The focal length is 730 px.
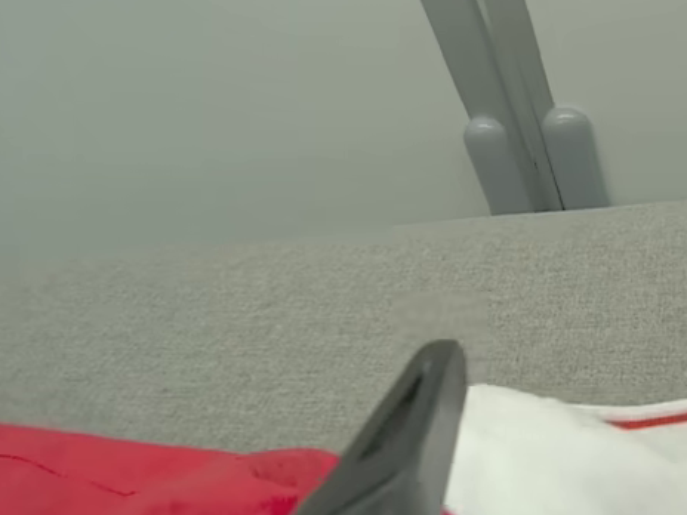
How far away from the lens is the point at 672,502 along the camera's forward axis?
13.2 cm

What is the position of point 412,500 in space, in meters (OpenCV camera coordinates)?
(0.008, 0.028, 0.085)

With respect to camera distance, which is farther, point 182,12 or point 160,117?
point 160,117

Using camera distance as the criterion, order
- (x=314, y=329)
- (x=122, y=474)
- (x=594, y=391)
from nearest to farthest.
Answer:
(x=594, y=391) < (x=122, y=474) < (x=314, y=329)

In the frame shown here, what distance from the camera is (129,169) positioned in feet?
2.611

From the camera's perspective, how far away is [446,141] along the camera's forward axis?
64.3 centimetres

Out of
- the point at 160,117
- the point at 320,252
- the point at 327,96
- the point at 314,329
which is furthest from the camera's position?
the point at 160,117

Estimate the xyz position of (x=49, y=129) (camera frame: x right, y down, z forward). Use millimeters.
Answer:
(-260, -117, 792)

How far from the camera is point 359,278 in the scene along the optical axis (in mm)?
328

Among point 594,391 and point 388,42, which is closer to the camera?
point 594,391

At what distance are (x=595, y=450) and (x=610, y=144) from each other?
0.495m

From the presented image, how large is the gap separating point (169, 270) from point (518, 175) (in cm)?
34.2

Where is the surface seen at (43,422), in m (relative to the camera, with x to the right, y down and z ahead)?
(-0.113, 0.065, 0.328)

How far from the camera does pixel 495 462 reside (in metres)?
0.146

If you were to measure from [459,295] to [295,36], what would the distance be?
386mm

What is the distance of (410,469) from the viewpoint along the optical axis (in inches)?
3.38

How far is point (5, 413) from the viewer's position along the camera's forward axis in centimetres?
34.4

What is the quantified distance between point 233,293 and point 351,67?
0.319m

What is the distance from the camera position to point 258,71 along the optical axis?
25.90 inches

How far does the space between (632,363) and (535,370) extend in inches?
1.32

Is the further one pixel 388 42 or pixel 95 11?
pixel 95 11

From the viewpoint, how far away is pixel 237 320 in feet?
1.101

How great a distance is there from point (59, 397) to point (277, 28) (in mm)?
373
